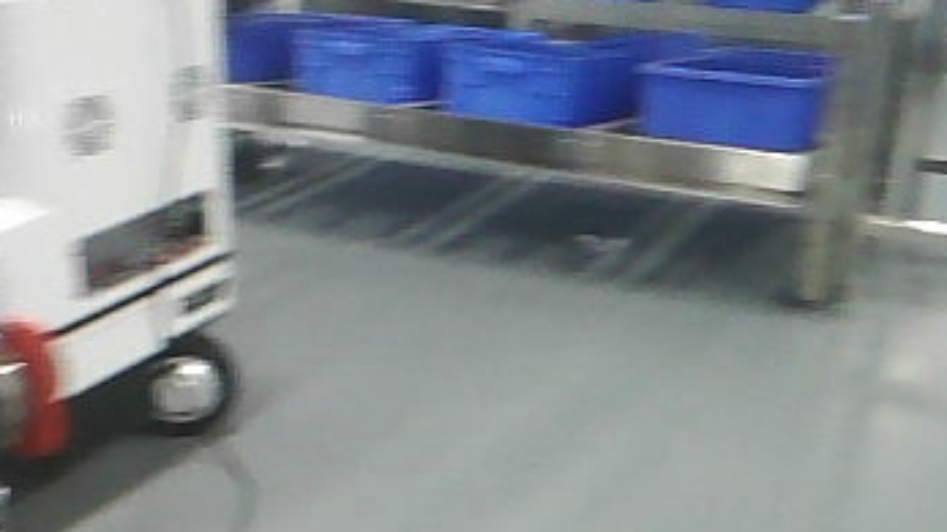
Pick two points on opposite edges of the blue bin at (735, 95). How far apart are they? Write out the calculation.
True size ≈ 36.4 cm
Edge pixels: (641, 87), (823, 104)
Size in the image = √((823 - 641)² + (104 - 87)²) = 183 px
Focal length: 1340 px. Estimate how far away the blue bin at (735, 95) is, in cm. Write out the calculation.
Distance from the camera = focal length · true size / size in the image = 1340 · 36.4 / 183 = 266.5 cm
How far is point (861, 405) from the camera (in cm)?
246.9
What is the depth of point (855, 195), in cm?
284.0
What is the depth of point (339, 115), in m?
3.210
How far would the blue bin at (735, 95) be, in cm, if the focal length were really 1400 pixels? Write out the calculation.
Distance from the camera = focal length · true size / size in the image = 1400 · 36.4 / 183 = 278.5 cm
